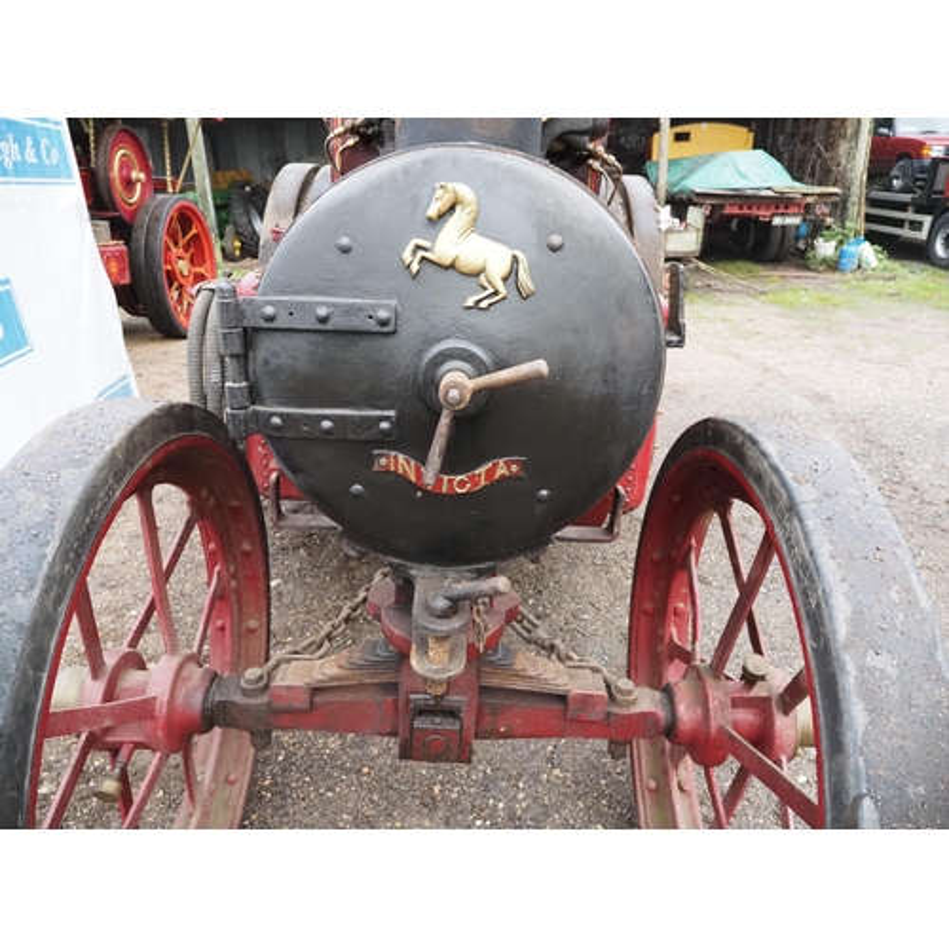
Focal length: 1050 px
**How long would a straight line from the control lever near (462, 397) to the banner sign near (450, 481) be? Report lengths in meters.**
My estimate is 0.23 m.

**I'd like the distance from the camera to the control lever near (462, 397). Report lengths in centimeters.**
About 181 cm.

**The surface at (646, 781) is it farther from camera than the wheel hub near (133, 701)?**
yep

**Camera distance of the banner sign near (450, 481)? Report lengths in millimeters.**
I'd estimate 1986 mm.

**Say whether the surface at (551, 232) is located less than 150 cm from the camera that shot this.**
nope

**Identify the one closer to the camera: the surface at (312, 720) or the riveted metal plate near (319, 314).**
the riveted metal plate near (319, 314)

